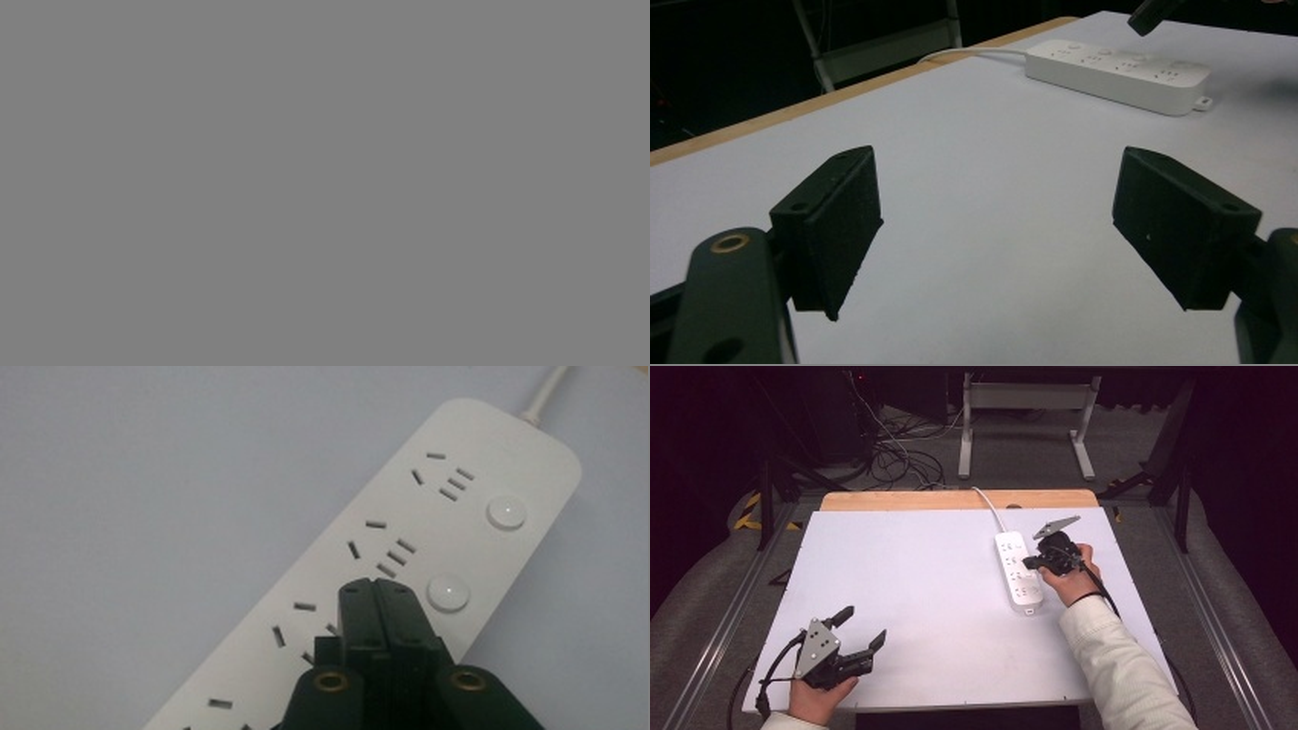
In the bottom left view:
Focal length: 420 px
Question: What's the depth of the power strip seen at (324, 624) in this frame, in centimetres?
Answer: Roughly 14.1 cm

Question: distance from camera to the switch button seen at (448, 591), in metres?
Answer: Roughly 0.145 m

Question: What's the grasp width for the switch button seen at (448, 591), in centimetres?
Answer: Roughly 1.5 cm

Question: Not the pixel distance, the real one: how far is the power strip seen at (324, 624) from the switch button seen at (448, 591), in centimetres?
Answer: Roughly 4.5 cm

